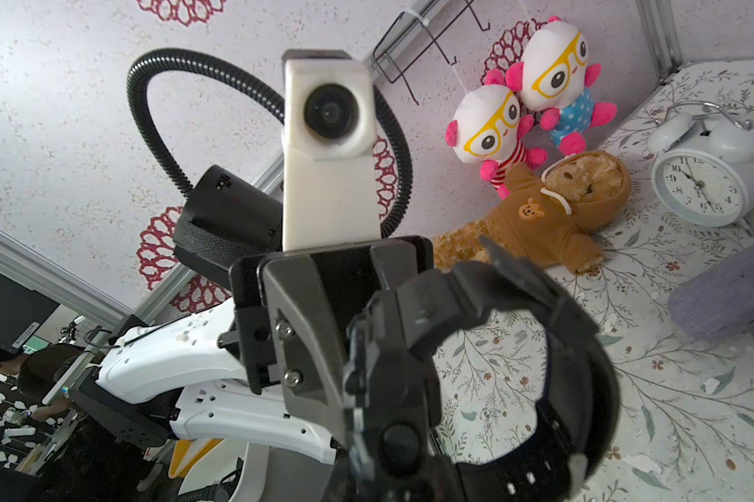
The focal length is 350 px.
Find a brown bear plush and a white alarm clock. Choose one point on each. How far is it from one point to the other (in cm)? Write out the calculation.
Brown bear plush: pixel (542, 222), depth ≈ 52.3 cm
White alarm clock: pixel (722, 169), depth ≈ 36.3 cm
Gap across the image ≈ 11.9 cm
Depth gap = 52.3 - 36.3 = 16.0 cm
Straight-line distance = sqrt(gap across the image^2 + depth gap^2) = sqrt(11.9^2 + 16.0^2) = 19.9 cm
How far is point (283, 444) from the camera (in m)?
0.441
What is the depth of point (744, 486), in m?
0.291
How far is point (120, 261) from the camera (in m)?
0.603
